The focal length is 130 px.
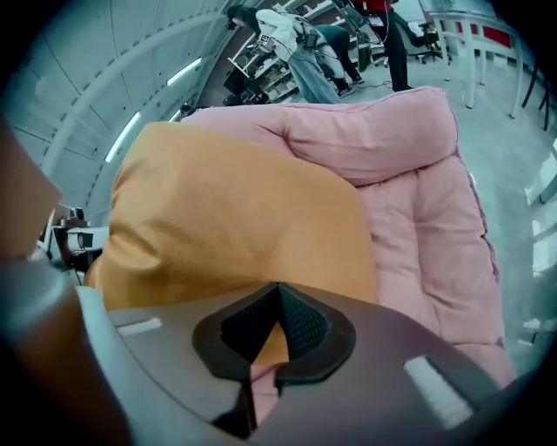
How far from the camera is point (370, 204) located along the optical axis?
0.955 feet

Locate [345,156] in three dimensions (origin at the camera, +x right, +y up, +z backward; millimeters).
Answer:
(154, 145, -272)

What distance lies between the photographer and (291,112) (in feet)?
0.884

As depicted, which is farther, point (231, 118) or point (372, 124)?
point (231, 118)

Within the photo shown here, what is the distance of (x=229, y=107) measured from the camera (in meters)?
0.277

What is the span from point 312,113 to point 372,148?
0.522ft

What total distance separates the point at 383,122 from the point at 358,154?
0.296 ft

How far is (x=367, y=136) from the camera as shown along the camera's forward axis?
22.5 cm

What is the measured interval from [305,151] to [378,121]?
177 mm

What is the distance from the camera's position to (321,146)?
28.1cm

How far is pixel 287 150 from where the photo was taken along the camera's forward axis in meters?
0.310

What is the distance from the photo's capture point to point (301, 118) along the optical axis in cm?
26.8

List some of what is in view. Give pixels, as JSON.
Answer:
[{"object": "cushion", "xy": [234, 218]}]

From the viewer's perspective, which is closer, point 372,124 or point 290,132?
point 372,124

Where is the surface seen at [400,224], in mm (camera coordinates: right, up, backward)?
(273, -14, -233)

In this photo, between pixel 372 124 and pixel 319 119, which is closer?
pixel 372 124

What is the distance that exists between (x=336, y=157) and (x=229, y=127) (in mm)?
266

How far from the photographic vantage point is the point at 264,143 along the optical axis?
0.285 meters
